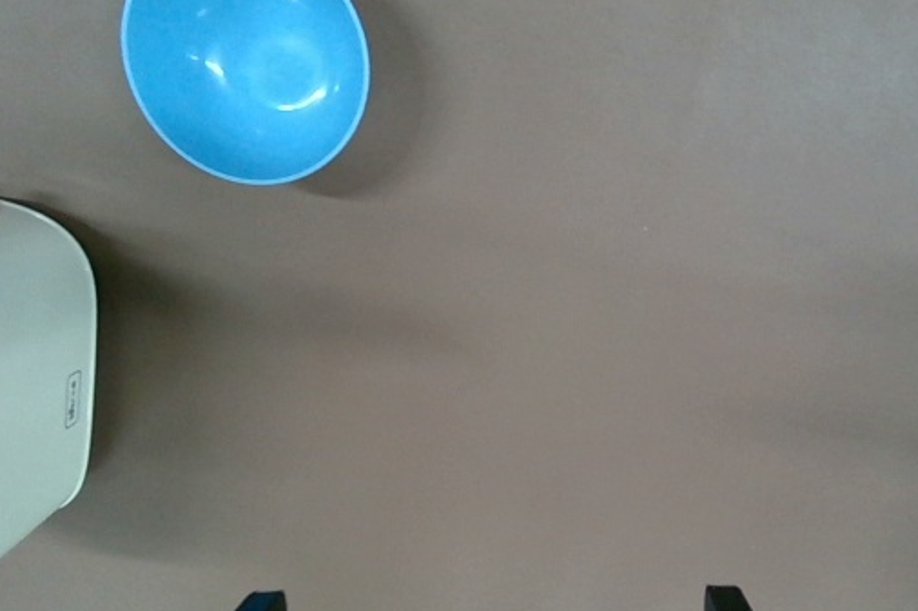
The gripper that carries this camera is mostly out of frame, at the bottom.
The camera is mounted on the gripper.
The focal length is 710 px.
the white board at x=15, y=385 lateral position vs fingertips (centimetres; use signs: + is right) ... -29.5
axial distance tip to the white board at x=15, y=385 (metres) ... 0.239
